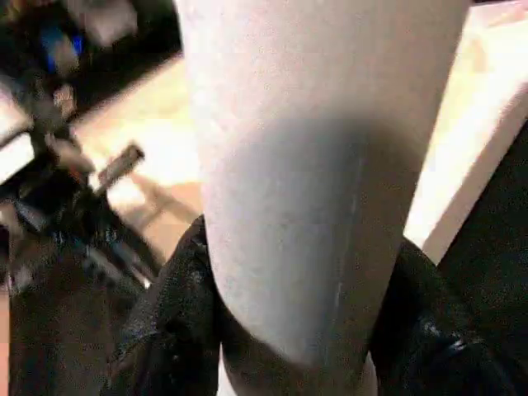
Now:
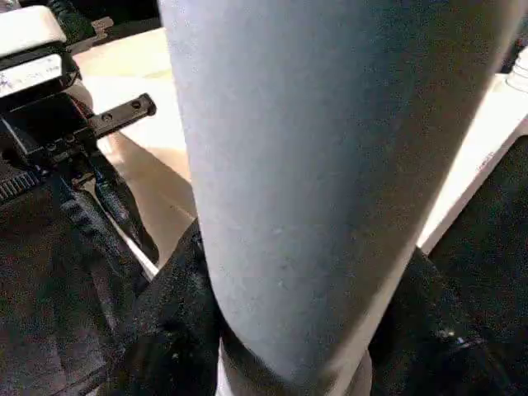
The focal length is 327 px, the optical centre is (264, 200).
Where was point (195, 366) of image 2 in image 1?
on the gripper
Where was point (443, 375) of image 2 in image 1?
on the gripper
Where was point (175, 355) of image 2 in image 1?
on the gripper
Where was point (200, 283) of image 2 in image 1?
on the gripper
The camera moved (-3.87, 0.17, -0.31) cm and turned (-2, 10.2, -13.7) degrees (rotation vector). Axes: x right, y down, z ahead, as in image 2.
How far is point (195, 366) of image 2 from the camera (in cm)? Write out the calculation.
Match in image 1: it moves with the camera, so can't triangulate
Depth by eye ≈ 6.6 cm
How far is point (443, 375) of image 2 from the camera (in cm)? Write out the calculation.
Match in image 1: it moves with the camera, so can't triangulate
Depth by eye ≈ 6.1 cm
